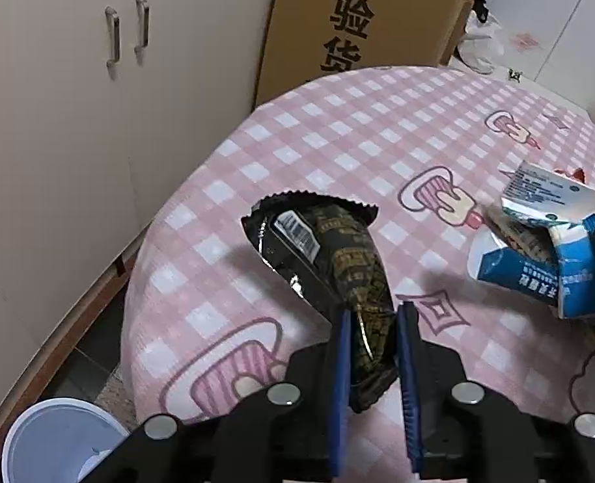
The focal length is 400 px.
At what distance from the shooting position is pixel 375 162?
0.749ft

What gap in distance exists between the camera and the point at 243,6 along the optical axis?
0.836 m

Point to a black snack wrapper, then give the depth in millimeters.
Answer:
(328, 259), 129 millimeters

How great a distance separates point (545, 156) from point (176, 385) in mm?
314

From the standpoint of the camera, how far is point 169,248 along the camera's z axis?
166 mm

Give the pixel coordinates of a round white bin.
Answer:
(55,457)

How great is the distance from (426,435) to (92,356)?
923mm

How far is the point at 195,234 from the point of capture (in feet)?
0.566

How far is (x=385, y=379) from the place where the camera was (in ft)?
0.369

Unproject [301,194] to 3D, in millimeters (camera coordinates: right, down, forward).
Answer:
(1, -17, 140)

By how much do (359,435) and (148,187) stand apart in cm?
87.2

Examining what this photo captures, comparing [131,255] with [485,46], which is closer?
[131,255]

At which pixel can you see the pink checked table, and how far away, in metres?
(367, 119), 0.258 metres

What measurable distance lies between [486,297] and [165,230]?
6.00 inches

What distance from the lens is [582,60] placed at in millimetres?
1173

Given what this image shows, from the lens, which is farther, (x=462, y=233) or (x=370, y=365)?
(x=462, y=233)

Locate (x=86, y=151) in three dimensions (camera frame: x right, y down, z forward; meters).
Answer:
(-0.387, -0.152, 0.638)

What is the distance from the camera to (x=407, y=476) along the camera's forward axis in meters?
0.118

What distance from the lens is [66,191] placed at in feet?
2.075

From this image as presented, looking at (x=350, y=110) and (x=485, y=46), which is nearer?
(x=350, y=110)
